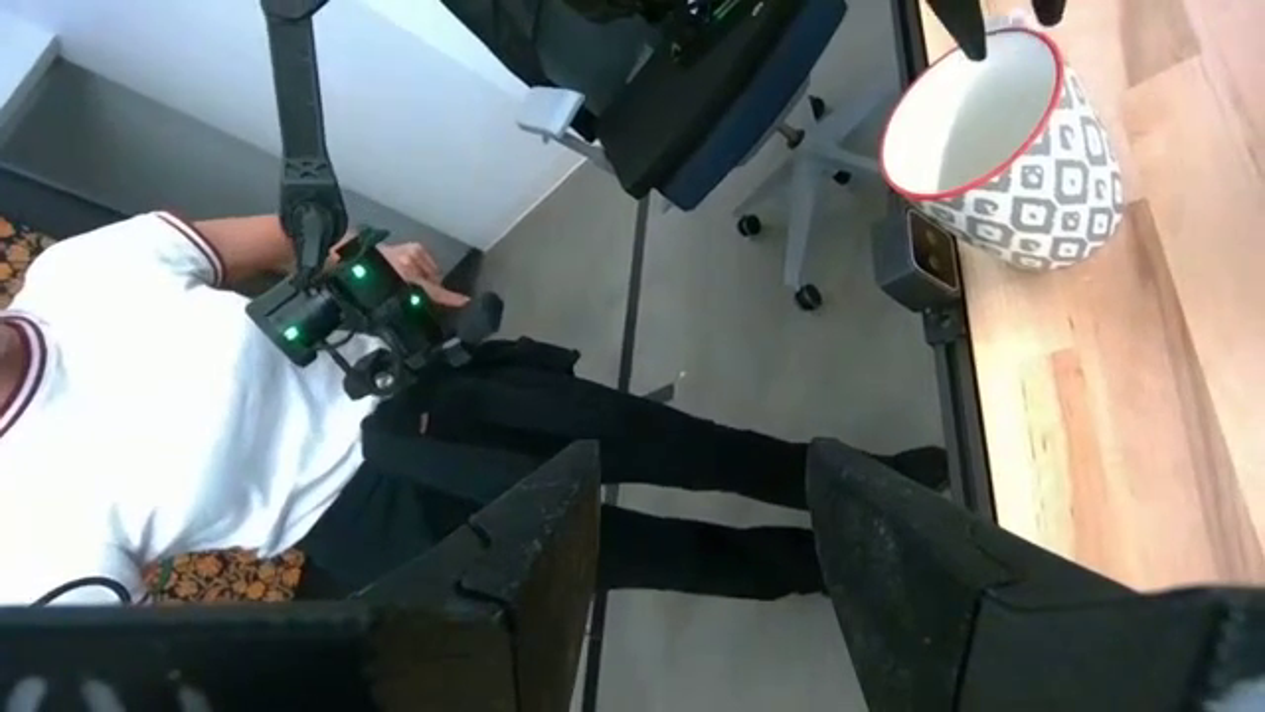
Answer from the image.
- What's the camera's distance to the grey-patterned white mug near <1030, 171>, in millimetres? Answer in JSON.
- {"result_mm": 269}
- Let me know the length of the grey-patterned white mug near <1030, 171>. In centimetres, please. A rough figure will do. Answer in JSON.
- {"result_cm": 12}
